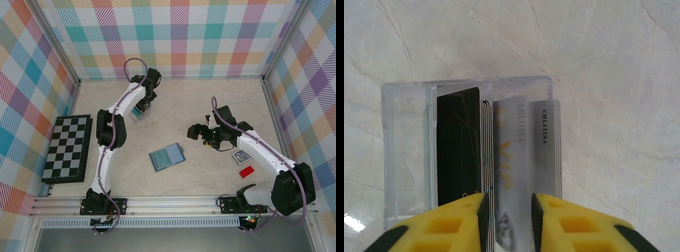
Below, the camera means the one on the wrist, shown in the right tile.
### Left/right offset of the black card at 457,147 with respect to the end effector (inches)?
1.2 in to the left.

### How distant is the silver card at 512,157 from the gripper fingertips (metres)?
0.028 m.

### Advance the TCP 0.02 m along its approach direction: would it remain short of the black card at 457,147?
Yes.

